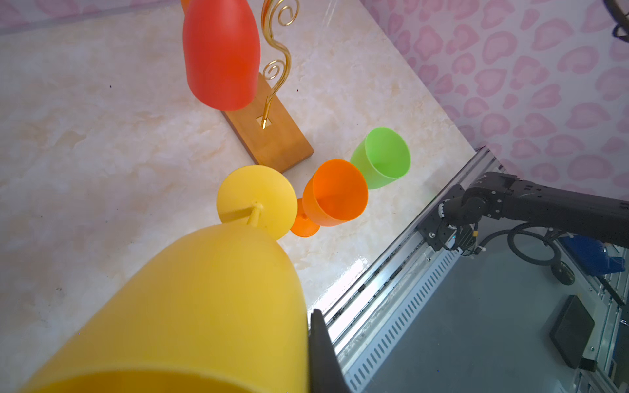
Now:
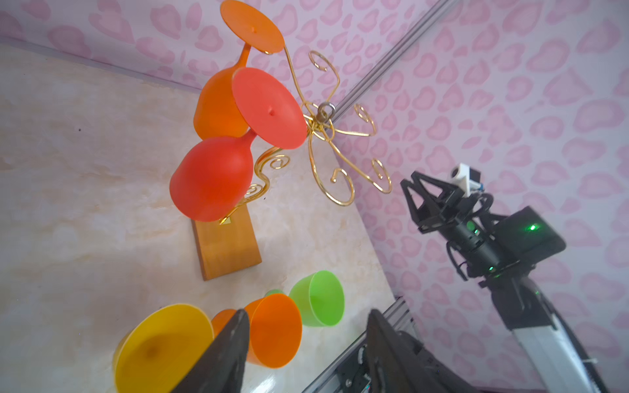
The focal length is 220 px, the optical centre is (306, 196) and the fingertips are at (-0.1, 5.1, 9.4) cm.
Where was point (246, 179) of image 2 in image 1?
[251, 30]
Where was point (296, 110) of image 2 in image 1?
out of view
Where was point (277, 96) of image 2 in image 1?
out of view
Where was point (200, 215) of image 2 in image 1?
[224, 101]
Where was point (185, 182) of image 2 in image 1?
[195, 66]
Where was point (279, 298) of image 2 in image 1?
[336, 164]
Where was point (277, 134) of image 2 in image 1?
out of view
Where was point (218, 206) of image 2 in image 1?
[235, 79]
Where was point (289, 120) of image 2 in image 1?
out of view
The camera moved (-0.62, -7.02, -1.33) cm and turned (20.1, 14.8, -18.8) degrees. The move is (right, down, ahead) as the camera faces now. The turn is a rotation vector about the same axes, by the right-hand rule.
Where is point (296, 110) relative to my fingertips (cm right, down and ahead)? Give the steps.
In image 1: out of view, so can't triangulate
Depth by eye ≈ 21.6 cm
Right of the camera ≈ -1.0 cm
Down from the camera ≈ -7.9 cm
From the fingertips = (right, down, depth) - fingertips = (-1.0, -7.9, 21.6) - (-0.1, 5.1, 9.4) = (-0.9, -13.0, 12.2) cm
Between the fingers? no
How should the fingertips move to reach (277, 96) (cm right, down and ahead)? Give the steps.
In image 1: out of view, so can't triangulate
Depth by eye ≈ 20.6 cm
Right of the camera ≈ -2.7 cm
Down from the camera ≈ -8.7 cm
From the fingertips = (right, down, depth) - fingertips = (-2.7, -8.7, 20.6) - (-0.1, 5.1, 9.4) = (-2.6, -13.8, 11.2) cm
Between the fingers? no
